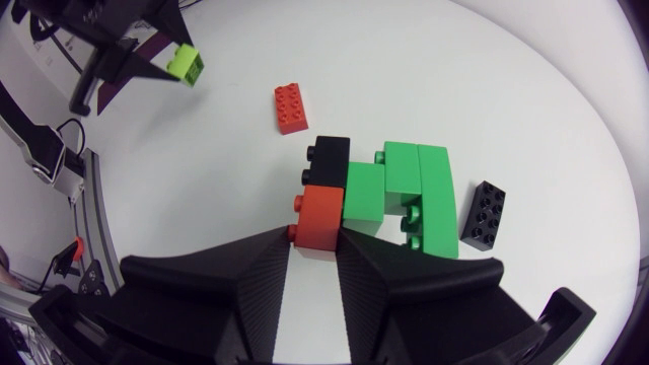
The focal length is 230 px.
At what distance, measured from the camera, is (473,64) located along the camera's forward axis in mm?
282

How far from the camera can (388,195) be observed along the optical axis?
10.8 centimetres

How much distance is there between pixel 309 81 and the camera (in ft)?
0.987

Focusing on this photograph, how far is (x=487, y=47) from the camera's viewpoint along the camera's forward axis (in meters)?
0.301

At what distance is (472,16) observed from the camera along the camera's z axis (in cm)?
35.6

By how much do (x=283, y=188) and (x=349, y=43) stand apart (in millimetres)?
260

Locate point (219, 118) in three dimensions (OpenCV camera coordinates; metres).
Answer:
(-0.135, -0.074, 0.298)

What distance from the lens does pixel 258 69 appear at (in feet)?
1.093

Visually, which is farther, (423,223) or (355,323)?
(423,223)

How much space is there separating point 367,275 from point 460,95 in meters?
0.300

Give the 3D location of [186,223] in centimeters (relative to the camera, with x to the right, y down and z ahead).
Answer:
(-15.2, 6.2, 23.5)

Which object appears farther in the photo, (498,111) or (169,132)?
(169,132)

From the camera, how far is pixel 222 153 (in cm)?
26.9

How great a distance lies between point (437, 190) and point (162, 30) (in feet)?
0.829

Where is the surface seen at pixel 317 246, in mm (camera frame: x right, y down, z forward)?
(1, 33, 97)

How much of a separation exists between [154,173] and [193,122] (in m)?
0.097

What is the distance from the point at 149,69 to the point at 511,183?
38.7cm

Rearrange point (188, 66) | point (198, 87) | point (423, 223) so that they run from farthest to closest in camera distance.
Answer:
point (198, 87), point (188, 66), point (423, 223)

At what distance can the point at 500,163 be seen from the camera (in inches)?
8.22

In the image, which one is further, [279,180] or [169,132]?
[169,132]

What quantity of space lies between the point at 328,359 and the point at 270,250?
6.64 inches

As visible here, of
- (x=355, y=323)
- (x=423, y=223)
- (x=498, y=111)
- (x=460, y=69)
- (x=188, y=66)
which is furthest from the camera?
(x=460, y=69)

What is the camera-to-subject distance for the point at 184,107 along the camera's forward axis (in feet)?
1.069
